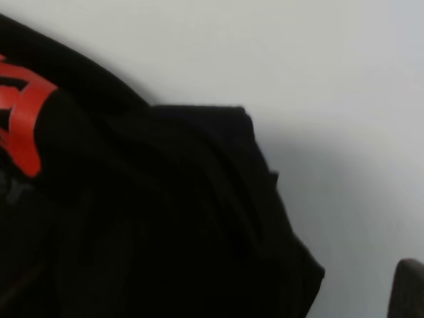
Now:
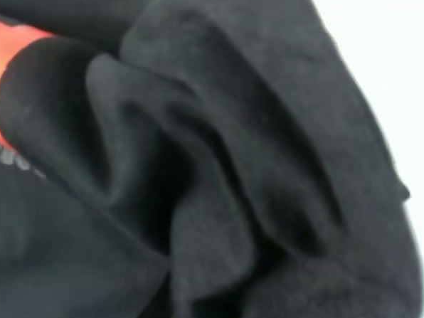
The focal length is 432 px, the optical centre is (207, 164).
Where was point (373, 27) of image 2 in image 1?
out of view
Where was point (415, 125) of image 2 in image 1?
out of view
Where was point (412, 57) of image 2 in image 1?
out of view
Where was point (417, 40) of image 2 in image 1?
out of view
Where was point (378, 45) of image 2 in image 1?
out of view
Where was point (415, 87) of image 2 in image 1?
out of view
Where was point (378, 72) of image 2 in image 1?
out of view
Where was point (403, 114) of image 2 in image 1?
out of view
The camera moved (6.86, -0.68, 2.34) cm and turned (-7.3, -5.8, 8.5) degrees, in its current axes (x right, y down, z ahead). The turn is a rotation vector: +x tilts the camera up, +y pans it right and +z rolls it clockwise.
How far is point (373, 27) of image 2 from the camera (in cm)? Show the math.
Same point in image 1: out of view, so can't triangulate
Estimated depth ~ 18.4 cm
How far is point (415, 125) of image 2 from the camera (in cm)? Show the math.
Same point in image 1: out of view, so can't triangulate
Estimated depth ~ 19.6 cm
